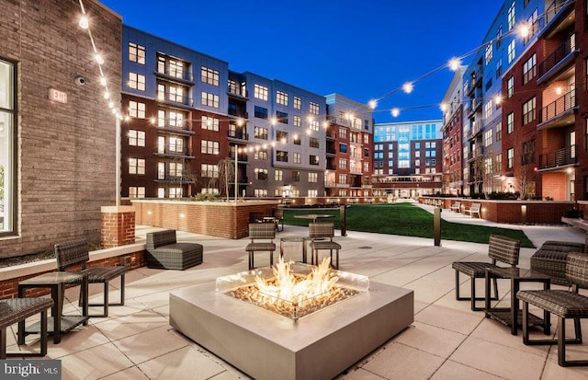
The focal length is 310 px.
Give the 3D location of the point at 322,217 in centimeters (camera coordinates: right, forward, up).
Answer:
(107, 1153, -102)

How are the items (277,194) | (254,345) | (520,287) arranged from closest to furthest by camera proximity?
1. (254,345)
2. (520,287)
3. (277,194)

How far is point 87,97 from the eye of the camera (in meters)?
8.23

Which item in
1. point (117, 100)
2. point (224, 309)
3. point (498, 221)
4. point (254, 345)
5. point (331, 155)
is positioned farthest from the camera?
point (331, 155)

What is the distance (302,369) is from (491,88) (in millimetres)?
41762

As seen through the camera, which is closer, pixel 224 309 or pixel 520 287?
pixel 224 309

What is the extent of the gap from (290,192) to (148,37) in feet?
90.9

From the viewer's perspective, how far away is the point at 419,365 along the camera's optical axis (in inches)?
132

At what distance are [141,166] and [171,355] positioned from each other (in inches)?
1272

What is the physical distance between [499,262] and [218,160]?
3421 centimetres

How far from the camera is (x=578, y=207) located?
59.3ft

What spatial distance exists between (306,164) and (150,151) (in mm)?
25438

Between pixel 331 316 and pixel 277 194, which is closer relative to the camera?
pixel 331 316

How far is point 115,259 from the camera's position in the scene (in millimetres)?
7062

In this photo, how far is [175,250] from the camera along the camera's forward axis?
7438mm

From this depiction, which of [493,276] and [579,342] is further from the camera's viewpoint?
[493,276]

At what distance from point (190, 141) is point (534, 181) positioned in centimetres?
3349

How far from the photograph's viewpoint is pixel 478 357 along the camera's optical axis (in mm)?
3506

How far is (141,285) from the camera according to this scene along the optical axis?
6281mm

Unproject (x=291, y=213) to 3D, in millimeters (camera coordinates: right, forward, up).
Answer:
(-228, 31078, -2283)

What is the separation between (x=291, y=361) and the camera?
269cm

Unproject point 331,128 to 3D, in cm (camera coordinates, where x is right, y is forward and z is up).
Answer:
(689, 5794, 1141)

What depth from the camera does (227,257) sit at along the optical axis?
9.00 m
